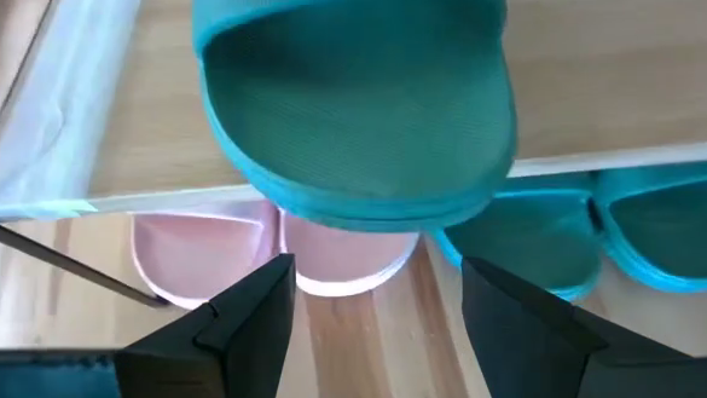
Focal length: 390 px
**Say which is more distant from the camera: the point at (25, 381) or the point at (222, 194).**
The point at (222, 194)

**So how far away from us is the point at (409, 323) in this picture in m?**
0.248m

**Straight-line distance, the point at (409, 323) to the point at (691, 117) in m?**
0.175m

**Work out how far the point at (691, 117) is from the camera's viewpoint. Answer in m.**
0.141m

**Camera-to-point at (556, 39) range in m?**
0.161m

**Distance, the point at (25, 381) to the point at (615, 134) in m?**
0.169m

